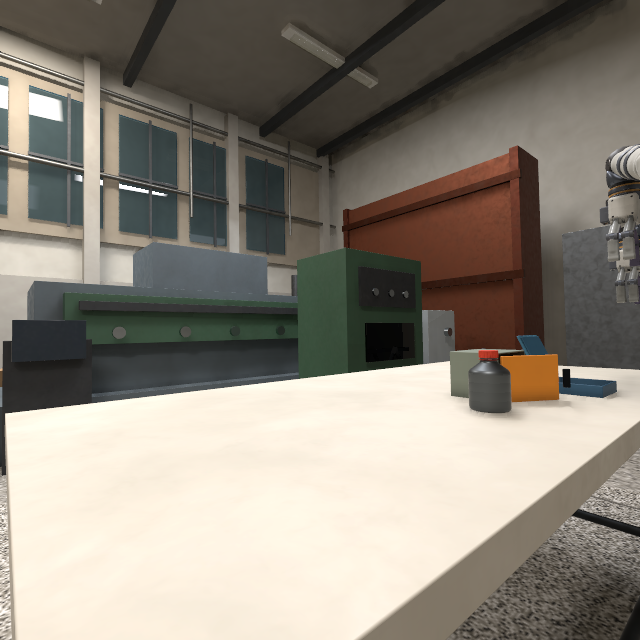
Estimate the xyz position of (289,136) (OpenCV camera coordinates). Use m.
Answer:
(-0.659, -3.962, 8.125)

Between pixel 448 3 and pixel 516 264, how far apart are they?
11.673ft

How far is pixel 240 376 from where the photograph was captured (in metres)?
4.38

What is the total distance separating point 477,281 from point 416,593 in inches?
190.43

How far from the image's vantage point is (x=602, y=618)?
4.149 ft

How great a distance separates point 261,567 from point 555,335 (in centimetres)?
608.8

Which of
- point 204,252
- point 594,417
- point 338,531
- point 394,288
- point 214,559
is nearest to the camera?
point 214,559

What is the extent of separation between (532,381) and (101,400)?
3430 millimetres

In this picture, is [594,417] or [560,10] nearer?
[594,417]

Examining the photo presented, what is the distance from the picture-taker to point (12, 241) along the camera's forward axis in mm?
5112

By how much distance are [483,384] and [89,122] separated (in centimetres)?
678.7

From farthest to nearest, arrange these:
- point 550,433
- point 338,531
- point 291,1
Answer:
point 291,1 → point 550,433 → point 338,531

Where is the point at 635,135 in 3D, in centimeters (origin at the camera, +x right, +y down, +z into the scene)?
(392.7, -229.6, 468.4)

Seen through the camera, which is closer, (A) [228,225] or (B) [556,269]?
(B) [556,269]

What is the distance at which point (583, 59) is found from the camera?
16.765 feet

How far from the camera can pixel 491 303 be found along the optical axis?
15.051ft

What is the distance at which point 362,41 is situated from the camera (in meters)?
5.49

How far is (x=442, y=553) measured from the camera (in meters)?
0.30

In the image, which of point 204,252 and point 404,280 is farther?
point 204,252

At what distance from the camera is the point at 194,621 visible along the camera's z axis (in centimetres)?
23.5

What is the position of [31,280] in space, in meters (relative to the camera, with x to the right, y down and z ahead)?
(-3.936, -0.539, 5.134)

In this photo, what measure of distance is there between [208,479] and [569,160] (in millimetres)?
6442

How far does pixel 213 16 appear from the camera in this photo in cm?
501.5
